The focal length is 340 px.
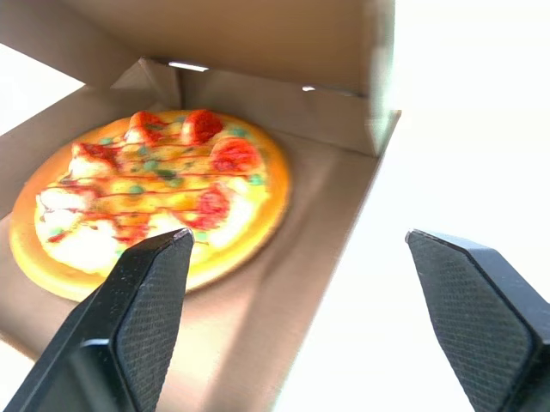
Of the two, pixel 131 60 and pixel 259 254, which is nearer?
pixel 259 254

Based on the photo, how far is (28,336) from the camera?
0.176m

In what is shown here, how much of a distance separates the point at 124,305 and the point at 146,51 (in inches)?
10.17

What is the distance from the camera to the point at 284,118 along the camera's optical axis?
250 millimetres

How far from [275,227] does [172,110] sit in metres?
0.152

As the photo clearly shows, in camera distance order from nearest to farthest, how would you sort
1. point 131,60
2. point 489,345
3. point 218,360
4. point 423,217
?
point 489,345 → point 218,360 → point 423,217 → point 131,60

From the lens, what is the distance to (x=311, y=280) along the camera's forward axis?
186 millimetres

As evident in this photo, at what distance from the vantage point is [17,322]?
7.15 inches

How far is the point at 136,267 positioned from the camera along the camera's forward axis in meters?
0.070

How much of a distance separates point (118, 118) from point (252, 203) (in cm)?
16.0

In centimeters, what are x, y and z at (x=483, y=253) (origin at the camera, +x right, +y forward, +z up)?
(4.6, 7.3, -1.0)

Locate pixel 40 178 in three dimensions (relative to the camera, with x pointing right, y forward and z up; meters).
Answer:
(-0.168, 0.238, 0.020)

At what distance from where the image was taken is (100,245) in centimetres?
18.4

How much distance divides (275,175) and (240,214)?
0.127 ft

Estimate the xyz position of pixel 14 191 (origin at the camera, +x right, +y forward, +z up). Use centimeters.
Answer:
(-18.9, 24.0, 1.1)

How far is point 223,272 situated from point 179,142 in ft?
0.344

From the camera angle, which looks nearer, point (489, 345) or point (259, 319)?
point (489, 345)

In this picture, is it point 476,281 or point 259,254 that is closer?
point 476,281

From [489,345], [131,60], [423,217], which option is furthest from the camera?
[131,60]

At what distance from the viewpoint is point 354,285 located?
0.600ft

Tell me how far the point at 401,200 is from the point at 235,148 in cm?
11.2

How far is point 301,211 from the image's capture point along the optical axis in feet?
0.707

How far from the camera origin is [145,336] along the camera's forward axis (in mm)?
66
